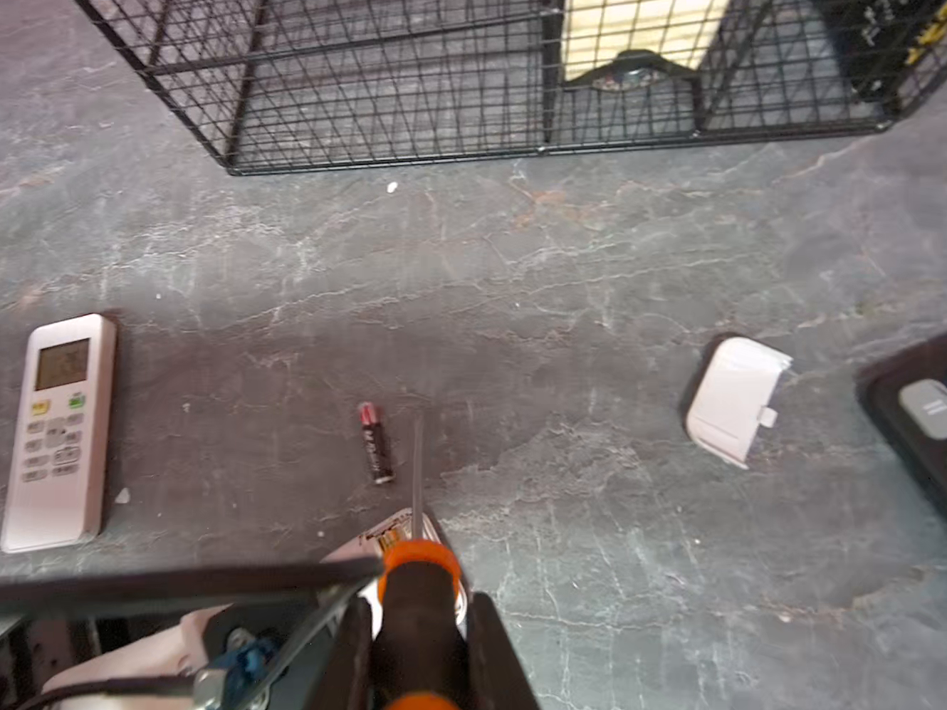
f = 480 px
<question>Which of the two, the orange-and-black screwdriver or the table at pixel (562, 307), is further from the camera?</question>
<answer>The table</answer>
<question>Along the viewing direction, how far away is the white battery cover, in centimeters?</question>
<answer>23 centimetres</answer>
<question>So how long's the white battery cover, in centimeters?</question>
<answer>6 centimetres</answer>
